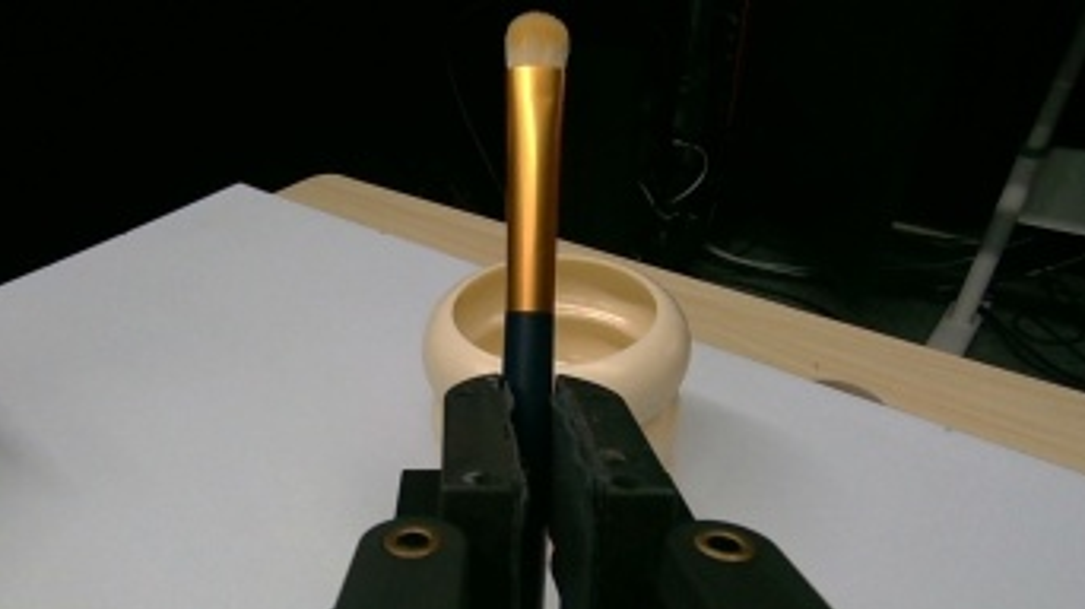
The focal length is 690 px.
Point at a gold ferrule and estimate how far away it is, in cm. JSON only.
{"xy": [531, 80], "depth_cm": 8.1}
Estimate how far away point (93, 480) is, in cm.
35.9
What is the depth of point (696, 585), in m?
0.061
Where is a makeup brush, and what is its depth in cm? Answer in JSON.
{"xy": [537, 33], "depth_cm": 8.0}
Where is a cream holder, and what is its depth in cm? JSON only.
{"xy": [620, 325], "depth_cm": 30.4}
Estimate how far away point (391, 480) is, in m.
0.335
